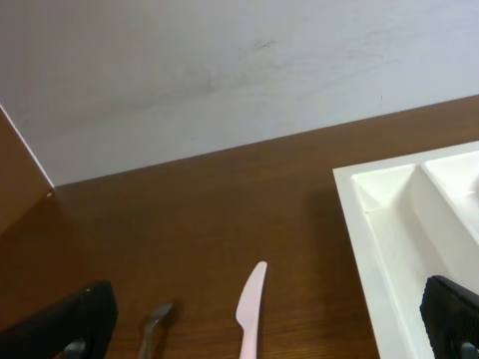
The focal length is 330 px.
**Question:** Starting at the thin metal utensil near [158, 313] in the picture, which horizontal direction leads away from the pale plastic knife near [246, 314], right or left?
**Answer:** Left

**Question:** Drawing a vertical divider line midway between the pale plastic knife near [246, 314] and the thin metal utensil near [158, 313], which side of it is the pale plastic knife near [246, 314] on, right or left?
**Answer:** Right

